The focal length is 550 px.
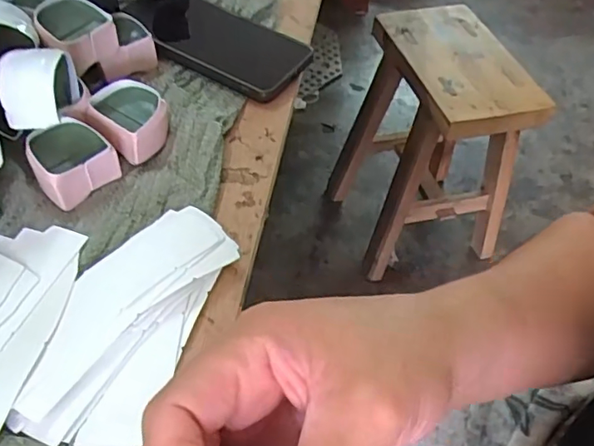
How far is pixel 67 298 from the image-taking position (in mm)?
297

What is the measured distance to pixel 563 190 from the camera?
1391 mm

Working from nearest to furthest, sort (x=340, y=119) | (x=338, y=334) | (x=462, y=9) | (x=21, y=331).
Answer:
(x=338, y=334), (x=21, y=331), (x=462, y=9), (x=340, y=119)

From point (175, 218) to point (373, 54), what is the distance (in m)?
1.480

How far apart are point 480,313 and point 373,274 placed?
94.7cm

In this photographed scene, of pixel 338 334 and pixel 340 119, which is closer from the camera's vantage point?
pixel 338 334

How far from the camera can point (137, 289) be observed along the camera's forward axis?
0.296m

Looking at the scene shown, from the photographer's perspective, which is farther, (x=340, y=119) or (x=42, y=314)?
(x=340, y=119)

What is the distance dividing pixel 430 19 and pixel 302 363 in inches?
39.08

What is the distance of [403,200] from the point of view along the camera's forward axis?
106.4cm

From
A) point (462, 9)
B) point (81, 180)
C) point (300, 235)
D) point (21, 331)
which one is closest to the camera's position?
point (21, 331)

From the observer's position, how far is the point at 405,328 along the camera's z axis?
193 millimetres

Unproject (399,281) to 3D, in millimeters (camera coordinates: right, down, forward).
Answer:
(218, 124, 1168)

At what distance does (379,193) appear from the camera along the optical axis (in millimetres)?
1316

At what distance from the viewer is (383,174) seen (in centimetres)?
133.6

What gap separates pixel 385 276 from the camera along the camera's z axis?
117.7 centimetres

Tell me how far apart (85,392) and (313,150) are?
118.8cm

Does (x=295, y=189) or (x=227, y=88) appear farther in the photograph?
(x=295, y=189)

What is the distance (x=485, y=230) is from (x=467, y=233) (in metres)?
0.119

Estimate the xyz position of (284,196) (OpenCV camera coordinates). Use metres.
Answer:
(-0.030, -0.062, 1.300)

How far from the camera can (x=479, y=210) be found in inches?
44.61

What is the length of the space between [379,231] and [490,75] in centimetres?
36.1

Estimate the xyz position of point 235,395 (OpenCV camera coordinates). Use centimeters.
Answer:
(-1.9, 5.3, 17.1)
